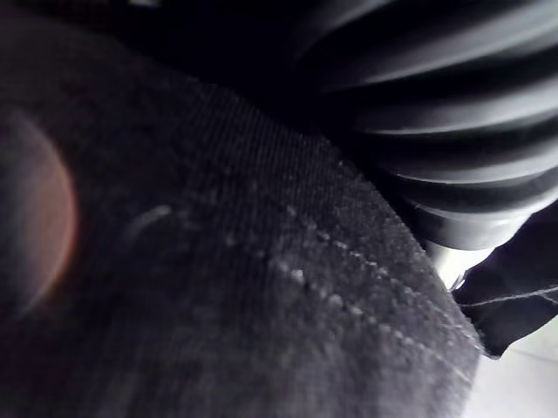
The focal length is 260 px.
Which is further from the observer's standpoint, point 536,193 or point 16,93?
point 536,193

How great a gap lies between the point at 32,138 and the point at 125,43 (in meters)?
0.03

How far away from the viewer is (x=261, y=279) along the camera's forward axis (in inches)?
1.88

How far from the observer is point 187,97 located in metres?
0.05

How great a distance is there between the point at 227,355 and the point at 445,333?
5.9 centimetres

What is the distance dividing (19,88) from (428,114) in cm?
7.3

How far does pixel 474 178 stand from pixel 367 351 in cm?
5.0

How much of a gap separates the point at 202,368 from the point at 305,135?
5.3cm

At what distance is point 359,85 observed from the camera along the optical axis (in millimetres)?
60

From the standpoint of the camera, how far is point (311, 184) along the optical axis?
0.198ft

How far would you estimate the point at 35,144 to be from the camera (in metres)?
0.04

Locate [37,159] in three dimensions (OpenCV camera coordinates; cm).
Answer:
(-3.6, -0.9, 3.8)

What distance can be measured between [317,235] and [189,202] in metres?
0.03

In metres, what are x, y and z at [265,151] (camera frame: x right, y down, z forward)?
(-0.004, -0.014, 0.055)

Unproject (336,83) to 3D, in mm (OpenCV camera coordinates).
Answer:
(12, -31, 61)

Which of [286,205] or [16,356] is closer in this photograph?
[16,356]

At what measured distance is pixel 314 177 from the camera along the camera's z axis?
6.2cm

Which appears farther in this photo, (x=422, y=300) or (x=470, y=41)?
(x=422, y=300)

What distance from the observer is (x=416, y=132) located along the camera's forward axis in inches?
2.61

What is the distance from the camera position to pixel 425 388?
2.49 inches

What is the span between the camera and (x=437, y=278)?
0.08m
